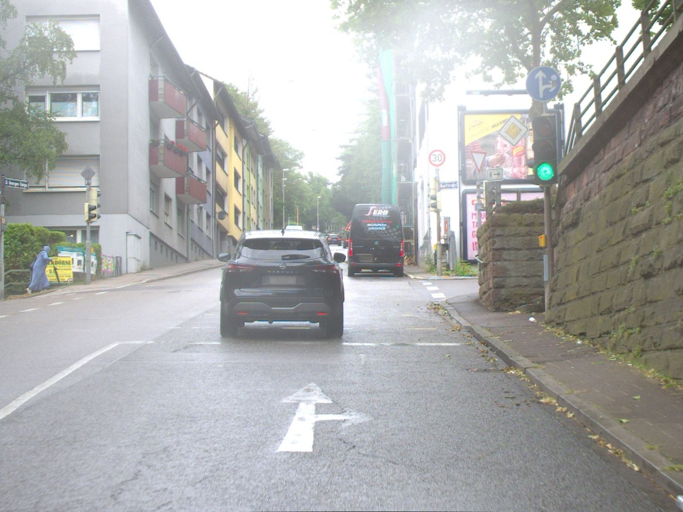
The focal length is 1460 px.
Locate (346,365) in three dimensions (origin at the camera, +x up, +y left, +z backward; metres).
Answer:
(-1.28, -0.06, -17.11)

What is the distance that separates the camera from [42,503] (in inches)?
329

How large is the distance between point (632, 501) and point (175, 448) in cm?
364

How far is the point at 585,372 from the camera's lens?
50.8 feet

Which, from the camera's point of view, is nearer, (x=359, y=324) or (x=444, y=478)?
(x=444, y=478)

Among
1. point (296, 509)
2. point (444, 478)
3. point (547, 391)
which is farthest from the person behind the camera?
point (547, 391)

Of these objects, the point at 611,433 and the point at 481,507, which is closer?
the point at 481,507

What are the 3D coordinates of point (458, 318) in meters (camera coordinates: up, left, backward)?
(-1.14, -2.15, -26.86)

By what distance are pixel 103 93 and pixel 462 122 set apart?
53.4 ft

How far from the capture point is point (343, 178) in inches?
812

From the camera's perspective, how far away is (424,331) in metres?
23.2

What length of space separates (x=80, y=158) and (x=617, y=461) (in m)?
50.0

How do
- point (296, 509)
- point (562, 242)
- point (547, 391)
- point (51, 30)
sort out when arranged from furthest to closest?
point (51, 30) > point (562, 242) > point (547, 391) > point (296, 509)

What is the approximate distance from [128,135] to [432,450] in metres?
48.5

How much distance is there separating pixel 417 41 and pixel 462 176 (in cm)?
2413

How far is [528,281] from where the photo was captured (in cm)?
2802

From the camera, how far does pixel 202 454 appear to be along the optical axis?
33.3 feet

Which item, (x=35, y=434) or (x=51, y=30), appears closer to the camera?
(x=35, y=434)

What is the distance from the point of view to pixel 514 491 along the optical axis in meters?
8.88

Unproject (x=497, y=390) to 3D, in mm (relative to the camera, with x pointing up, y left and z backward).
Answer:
(-1355, -1581, -14786)

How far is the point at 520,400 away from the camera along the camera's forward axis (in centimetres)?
1384

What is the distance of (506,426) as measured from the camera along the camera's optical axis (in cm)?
1193

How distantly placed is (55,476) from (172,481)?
0.74m
